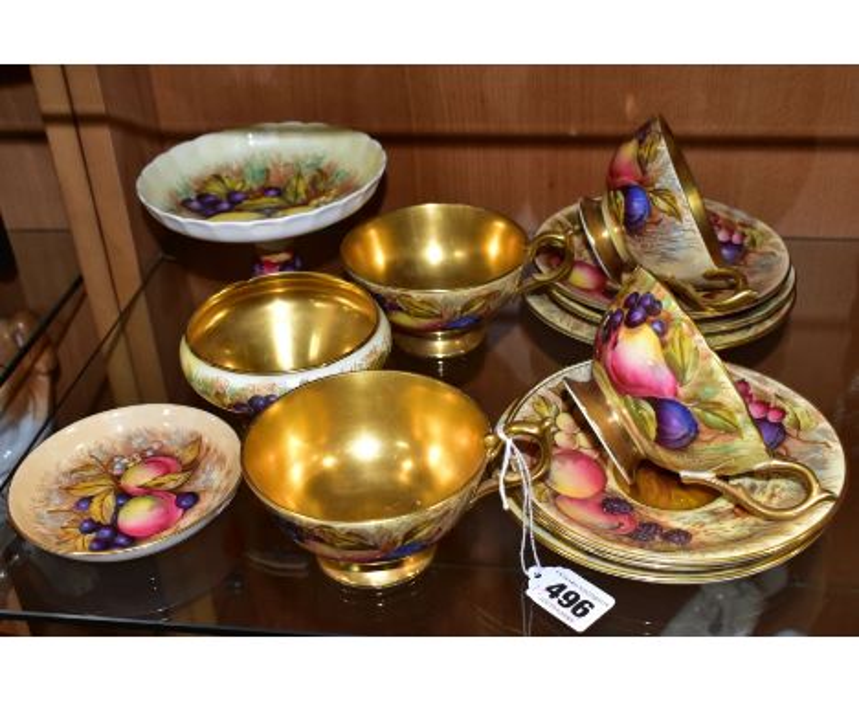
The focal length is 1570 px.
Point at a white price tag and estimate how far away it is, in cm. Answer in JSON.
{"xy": [568, 597], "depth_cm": 62.8}
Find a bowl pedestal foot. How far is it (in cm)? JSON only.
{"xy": [377, 569], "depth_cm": 63.5}
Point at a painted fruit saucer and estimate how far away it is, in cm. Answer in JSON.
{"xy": [680, 531], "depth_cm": 63.7}
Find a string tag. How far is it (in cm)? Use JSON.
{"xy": [549, 578], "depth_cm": 63.5}
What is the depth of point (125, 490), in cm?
68.2
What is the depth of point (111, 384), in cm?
74.3
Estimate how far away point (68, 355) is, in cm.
75.3
